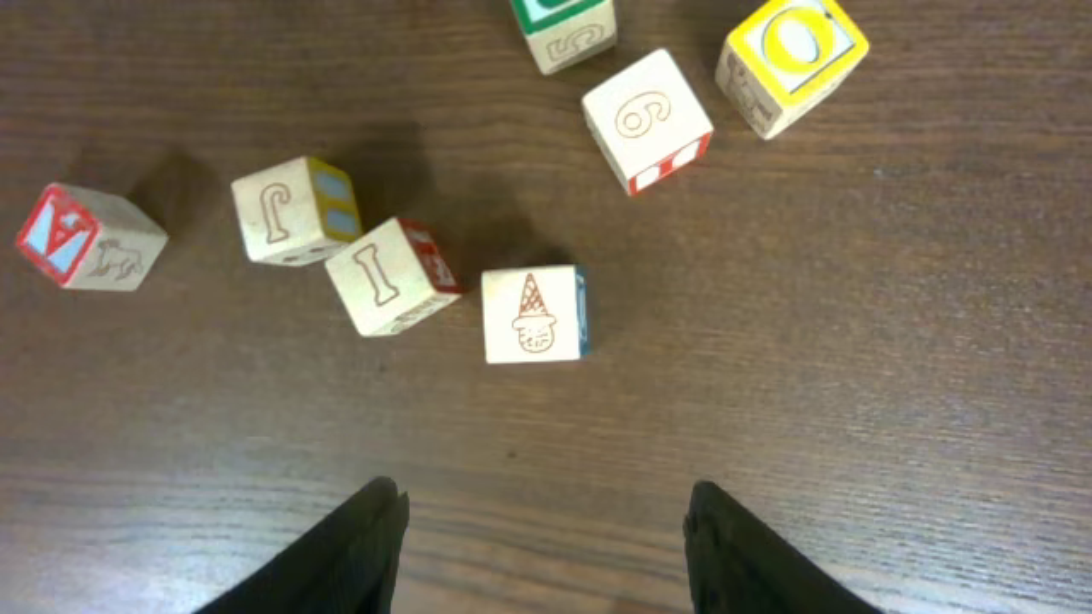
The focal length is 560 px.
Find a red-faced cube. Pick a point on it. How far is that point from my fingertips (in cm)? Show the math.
Where the fingertips would meet: pixel (540, 508), depth ≈ 9.5 cm
Red-faced cube: pixel (650, 125), depth ≈ 16.6 cm
Ahead = object depth - fingertip depth = 16.6 - 9.5 = 7.1 cm
Right of the fingertips ≈ 3.3 cm
Down from the fingertips ≈ -8.9 cm
Total distance = √(ahead² + right² + down²) = √(7.1² + 3.3² + (-8.9)²) = 11.9 cm
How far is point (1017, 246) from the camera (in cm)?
17.4
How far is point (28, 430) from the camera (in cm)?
23.9
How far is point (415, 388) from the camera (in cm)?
20.9
